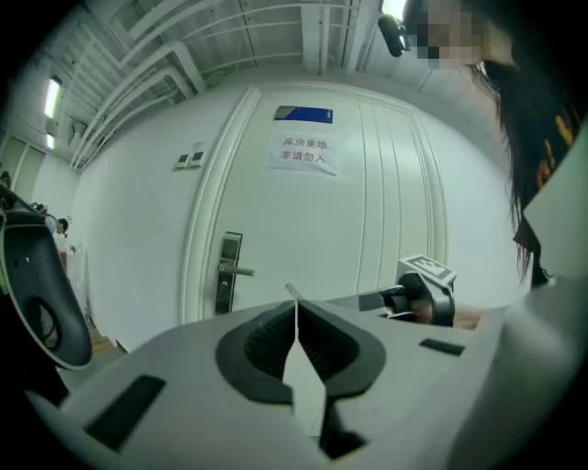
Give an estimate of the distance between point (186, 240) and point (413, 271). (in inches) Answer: 27.4 inches
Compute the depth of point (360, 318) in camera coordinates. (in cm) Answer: 7.3 centimetres
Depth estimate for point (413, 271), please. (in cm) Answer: 11.5 centimetres
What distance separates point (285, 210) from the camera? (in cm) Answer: 48.9 centimetres
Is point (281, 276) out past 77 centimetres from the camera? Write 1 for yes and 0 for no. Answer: 0
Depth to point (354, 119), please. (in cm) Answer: 53.7 centimetres
